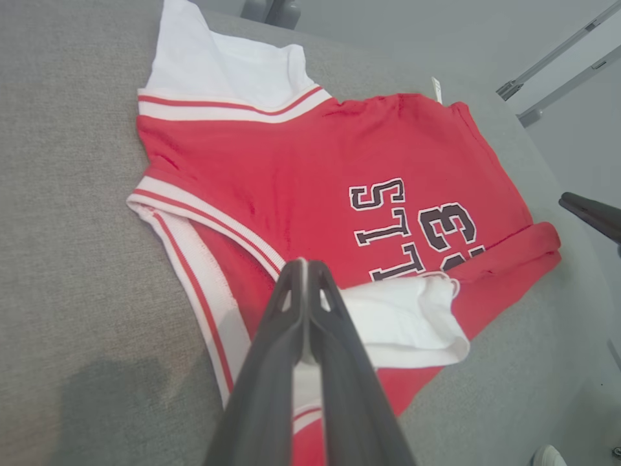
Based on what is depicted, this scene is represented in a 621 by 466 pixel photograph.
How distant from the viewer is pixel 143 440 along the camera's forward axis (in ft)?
0.442

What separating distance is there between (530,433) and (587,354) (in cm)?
18.2

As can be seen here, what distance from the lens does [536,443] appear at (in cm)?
27.6

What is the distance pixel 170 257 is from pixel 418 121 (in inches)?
11.22

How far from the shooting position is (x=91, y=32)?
0.212 m

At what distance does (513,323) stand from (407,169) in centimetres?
18.9

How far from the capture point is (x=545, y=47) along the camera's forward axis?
3.251 ft

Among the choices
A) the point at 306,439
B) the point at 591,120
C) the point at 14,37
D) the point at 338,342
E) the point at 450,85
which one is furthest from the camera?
the point at 591,120

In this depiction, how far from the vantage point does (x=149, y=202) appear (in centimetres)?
16.8

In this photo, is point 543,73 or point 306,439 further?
point 543,73

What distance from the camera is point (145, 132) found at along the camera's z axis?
0.187 metres

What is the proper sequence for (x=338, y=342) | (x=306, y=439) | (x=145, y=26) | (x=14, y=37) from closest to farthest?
(x=338, y=342) < (x=306, y=439) < (x=14, y=37) < (x=145, y=26)

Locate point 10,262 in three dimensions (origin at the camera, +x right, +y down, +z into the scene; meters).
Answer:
(-0.134, 0.013, 0.136)

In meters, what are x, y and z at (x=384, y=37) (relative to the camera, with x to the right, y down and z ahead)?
(0.174, -0.459, 0.751)

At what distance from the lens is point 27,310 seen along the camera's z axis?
0.132 metres

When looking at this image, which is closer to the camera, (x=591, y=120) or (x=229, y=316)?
(x=229, y=316)

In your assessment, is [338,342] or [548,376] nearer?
[338,342]

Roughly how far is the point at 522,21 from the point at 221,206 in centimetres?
106.2

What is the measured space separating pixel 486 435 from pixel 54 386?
298mm

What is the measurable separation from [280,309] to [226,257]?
10.4 centimetres

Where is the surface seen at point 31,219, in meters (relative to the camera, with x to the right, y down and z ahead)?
(-0.133, -0.006, 0.147)

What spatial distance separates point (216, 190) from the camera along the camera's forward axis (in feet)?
0.635

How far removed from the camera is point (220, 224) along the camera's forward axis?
182 millimetres
